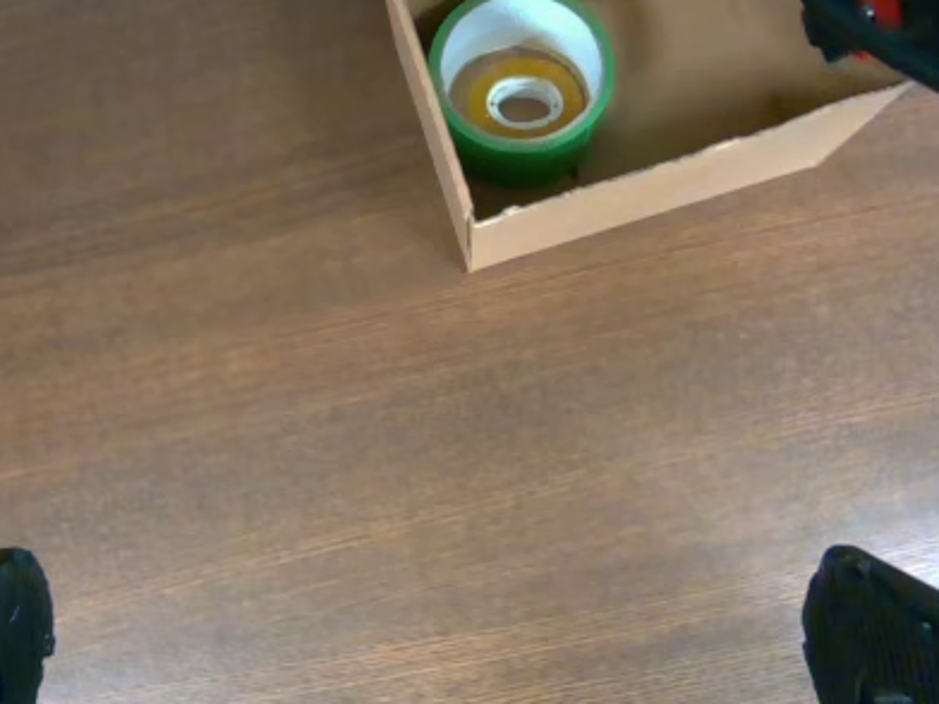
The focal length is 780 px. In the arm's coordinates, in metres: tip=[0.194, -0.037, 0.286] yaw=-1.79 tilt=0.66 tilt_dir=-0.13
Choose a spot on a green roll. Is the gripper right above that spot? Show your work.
Green roll: at (521, 61)
Spot straight below the gripper: (473, 497)
Gap right in the image ≈ 0.025 m
Gap up in the image ≈ 0.226 m
Image right, in the arm's axes = (cos(yaw), sin(yaw)) = (cos(-1.79), sin(-1.79)) = (-0.217, -0.976)
Image up, in the arm's axes = (-sin(yaw), cos(yaw)) = (0.976, -0.217)
Move = gap right × image right + gap up × image up = 0.025 × (-0.217, -0.976) + 0.226 × (0.976, -0.217) = (0.215, -0.073) m
Goal = tip + move = (0.194, -0.037) + (0.215, -0.073) = (0.409, -0.110) m
Distance to move = √(0.215² + (-0.073)²) = 0.227 m
Lined up (within 0.02 m)? 0.227 ≥ 0.02, so no
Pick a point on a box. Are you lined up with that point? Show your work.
Box: at (734, 113)
Spot straight below the gripper: (473, 497)
Gap right in the image ≈ 0.140 m
Gap up in the image ≈ 0.203 m
Image right, in the arm's axes = (cos(yaw), sin(yaw)) = (cos(-1.79), sin(-1.79)) = (-0.217, -0.976)
Image up, in the arm's axes = (-sin(yaw), cos(yaw)) = (0.976, -0.217)
Move = gap right × image right + gap up × image up = 0.140 × (-0.217, -0.976) + 0.203 × (0.976, -0.217) = (0.168, -0.181) m
Goal = tip + move = (0.194, -0.037) + (0.168, -0.181) = (0.362, -0.218) m
Distance to move = √(0.168² + (-0.181)²) = 0.247 m
Lined up (within 0.02 m)? 0.247 ≥ 0.02, so no
